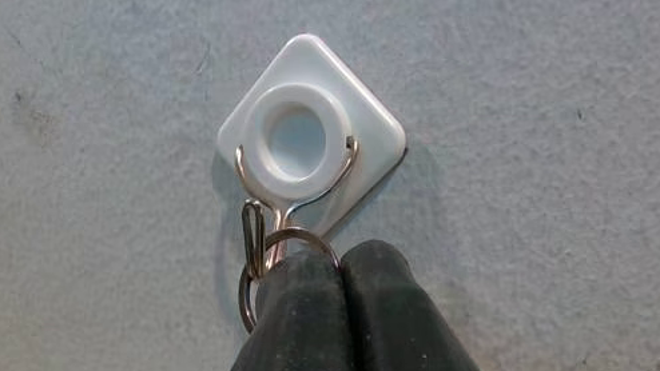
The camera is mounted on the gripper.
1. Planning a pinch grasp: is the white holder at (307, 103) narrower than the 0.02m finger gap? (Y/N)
N
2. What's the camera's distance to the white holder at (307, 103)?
0.141m
